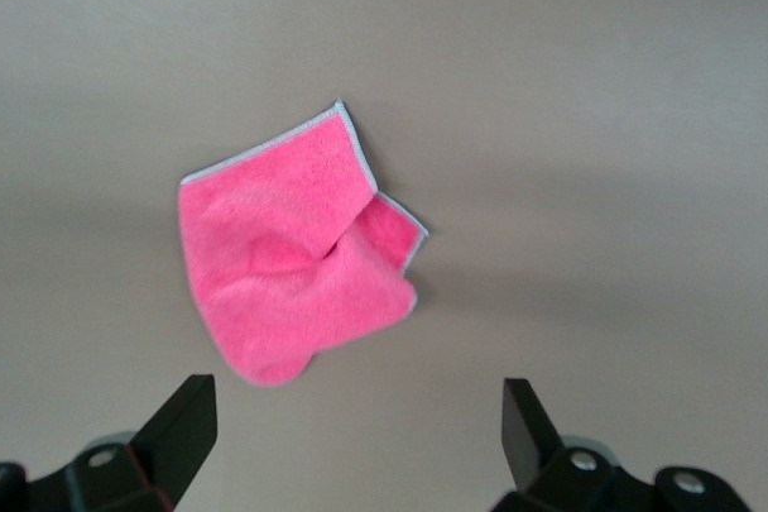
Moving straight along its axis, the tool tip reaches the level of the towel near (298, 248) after 0.227 m.
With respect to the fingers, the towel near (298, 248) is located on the left.
